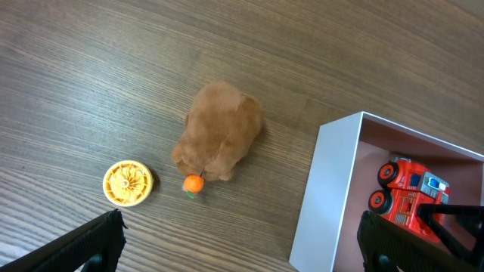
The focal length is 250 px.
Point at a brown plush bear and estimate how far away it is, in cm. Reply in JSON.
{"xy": [224, 122], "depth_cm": 23.6}
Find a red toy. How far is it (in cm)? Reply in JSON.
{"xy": [414, 187], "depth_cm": 30.0}
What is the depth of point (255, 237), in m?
0.312
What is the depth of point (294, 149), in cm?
33.9
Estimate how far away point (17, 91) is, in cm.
28.2
